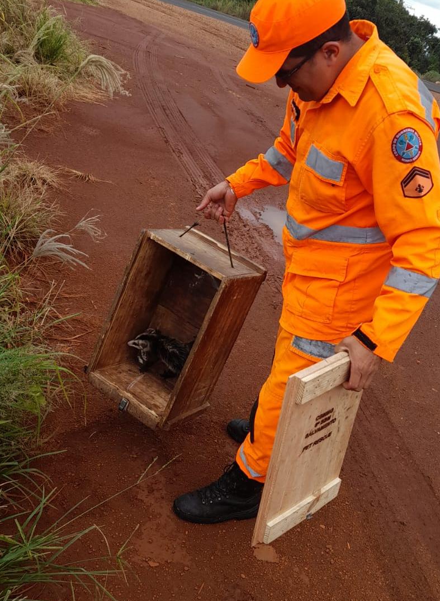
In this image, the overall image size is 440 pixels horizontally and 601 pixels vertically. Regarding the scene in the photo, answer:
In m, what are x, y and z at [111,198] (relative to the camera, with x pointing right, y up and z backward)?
(-0.98, 0.93, -5.54)

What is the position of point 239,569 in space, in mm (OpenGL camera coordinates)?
(84, -1179, -2720)

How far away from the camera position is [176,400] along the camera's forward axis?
9.71 feet

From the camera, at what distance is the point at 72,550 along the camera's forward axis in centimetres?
250

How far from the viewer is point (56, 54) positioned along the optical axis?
724 cm

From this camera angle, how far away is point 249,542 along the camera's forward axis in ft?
9.51

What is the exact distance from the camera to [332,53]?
86.9 inches

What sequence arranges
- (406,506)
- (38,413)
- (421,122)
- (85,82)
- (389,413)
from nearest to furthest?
(421,122), (38,413), (406,506), (389,413), (85,82)

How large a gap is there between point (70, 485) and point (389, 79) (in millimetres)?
2151

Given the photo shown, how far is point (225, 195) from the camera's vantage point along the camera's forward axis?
122 inches

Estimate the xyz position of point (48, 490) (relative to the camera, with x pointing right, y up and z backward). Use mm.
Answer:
(-751, -833, -2719)

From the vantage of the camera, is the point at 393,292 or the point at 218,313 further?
the point at 218,313

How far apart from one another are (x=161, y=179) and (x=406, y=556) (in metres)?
4.32

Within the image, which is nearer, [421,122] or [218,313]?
[421,122]

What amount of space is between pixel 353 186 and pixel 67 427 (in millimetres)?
1849

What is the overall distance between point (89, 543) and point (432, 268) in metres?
1.75

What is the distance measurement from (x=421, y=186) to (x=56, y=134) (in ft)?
16.4

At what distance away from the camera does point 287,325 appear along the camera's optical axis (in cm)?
257

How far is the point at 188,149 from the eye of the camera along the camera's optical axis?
719cm

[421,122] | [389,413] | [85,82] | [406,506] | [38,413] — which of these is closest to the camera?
[421,122]

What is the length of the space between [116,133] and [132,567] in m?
5.29

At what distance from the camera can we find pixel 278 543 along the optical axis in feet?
9.61

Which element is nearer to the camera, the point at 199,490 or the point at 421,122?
the point at 421,122
